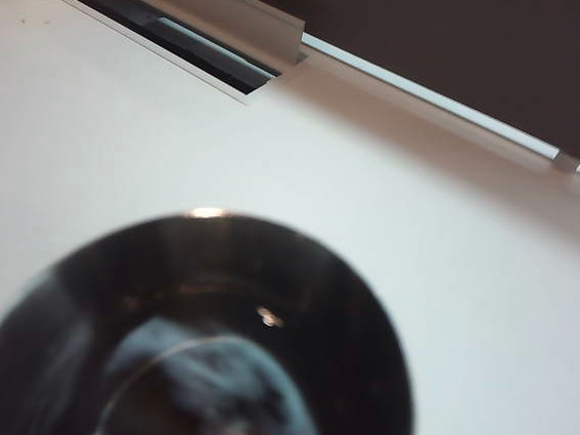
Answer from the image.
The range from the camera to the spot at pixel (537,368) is 0.337 m.
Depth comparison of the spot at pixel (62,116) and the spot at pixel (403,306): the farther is the spot at pixel (62,116).
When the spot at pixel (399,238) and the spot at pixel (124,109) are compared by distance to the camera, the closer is the spot at pixel (399,238).
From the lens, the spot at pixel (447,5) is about 0.440 m away.
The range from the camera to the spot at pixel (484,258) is 0.398 m.
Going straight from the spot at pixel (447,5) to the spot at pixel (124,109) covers 0.337 m.
